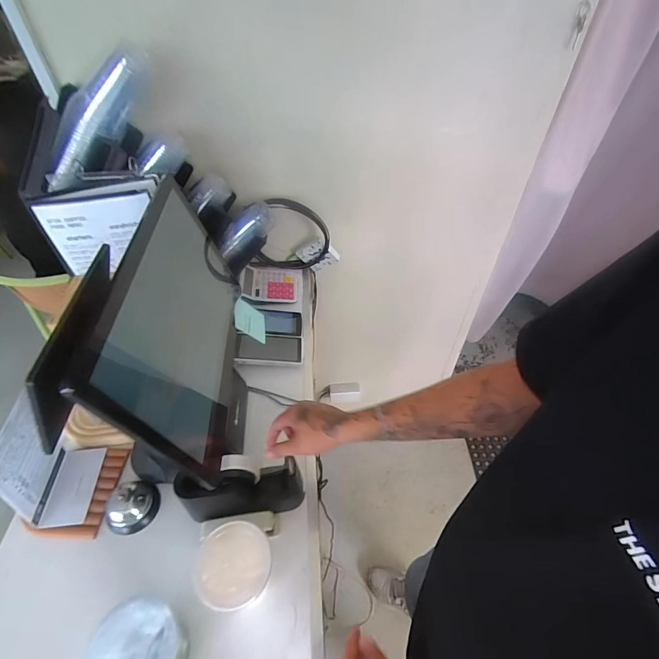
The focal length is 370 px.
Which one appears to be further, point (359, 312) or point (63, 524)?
point (359, 312)

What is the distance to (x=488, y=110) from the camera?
0.785m

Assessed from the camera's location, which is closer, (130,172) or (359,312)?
(130,172)

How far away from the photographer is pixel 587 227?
1675 millimetres

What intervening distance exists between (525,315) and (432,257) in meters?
1.177

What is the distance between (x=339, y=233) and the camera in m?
1.067

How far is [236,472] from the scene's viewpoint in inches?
20.90

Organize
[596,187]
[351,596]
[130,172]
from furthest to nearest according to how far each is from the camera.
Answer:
[596,187] → [351,596] → [130,172]

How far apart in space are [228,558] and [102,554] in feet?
0.859

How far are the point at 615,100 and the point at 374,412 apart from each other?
116.6 cm

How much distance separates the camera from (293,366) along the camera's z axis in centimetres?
80.3

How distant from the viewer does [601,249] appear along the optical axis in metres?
1.739

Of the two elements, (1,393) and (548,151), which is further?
(1,393)

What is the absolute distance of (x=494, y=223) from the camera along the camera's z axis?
108.7 centimetres

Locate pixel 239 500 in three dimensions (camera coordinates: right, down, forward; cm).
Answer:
(-13.5, 25.4, 55.5)

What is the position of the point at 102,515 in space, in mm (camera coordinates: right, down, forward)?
(-367, 301, 602)

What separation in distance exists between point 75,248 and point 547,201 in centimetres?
122.6

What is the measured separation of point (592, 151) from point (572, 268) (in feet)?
2.816

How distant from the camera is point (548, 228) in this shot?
1251 mm

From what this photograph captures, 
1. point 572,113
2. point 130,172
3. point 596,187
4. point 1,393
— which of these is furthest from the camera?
point 1,393

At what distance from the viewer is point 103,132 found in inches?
26.12

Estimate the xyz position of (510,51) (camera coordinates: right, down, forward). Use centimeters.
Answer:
(33.3, -51.1, 68.7)

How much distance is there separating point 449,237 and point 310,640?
0.986 m
